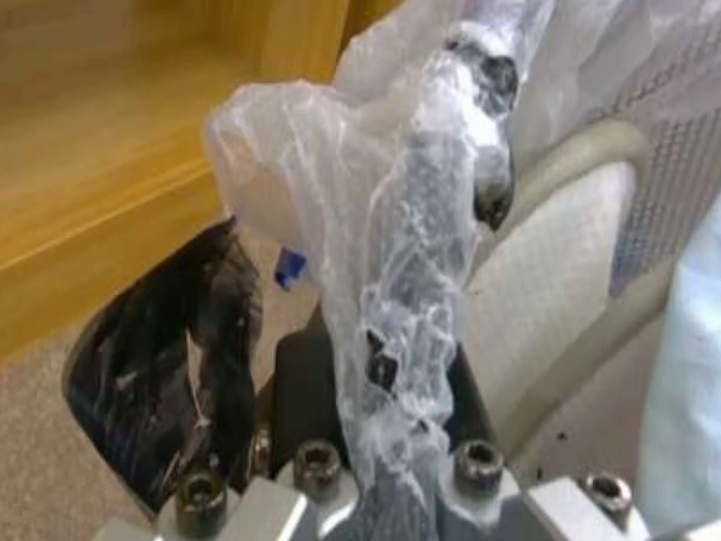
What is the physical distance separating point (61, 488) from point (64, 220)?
0.600 ft

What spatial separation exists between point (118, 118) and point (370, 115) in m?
0.59

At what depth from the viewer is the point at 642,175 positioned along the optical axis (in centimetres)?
17.3

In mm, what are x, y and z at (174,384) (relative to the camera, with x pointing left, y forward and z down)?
(47, 143, 22)

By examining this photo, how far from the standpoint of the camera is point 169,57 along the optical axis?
755 mm

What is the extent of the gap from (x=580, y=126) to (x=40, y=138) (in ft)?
1.85

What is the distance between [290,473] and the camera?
9.6cm

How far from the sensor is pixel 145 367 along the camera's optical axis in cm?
14.2

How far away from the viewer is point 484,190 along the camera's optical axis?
4.27 inches

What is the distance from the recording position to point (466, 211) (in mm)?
100

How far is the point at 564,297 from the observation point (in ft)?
0.57

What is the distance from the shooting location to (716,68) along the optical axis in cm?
15.8

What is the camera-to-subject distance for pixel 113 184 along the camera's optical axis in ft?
1.87

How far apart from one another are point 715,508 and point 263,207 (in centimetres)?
11.9

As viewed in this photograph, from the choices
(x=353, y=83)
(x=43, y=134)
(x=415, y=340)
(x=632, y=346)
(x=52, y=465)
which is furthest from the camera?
(x=43, y=134)

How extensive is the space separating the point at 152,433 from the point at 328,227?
2.52 inches

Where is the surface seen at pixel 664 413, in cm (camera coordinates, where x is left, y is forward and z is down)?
(-7.6, 15.1, 2.7)

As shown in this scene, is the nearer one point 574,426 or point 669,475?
point 669,475

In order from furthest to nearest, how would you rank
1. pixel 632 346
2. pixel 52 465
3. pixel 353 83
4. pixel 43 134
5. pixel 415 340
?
1. pixel 43 134
2. pixel 52 465
3. pixel 632 346
4. pixel 353 83
5. pixel 415 340

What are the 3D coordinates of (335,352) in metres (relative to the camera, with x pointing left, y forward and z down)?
(0.005, 0.108, 0.012)

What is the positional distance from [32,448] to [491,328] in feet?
1.48

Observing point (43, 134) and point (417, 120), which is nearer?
point (417, 120)

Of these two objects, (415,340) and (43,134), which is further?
(43,134)
